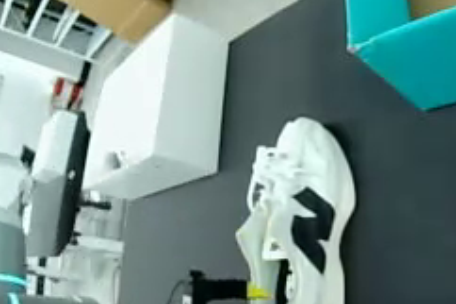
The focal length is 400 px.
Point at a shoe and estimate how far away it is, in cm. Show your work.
Location: (304, 189)
Edges: (245, 223), (342, 232)
Apparent span = √((342 − 245)² + (232 − 223)²) = 97 px
Real span ≈ 12.0 cm
Distance from the camera = focal length × real span ÷ apparent span = 400 × 12.0 ÷ 97 = 49.5 cm
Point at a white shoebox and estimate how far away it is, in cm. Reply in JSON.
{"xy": [157, 127], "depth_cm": 65.8}
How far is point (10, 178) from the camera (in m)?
3.834
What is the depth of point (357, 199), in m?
0.502
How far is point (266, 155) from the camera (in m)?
0.510
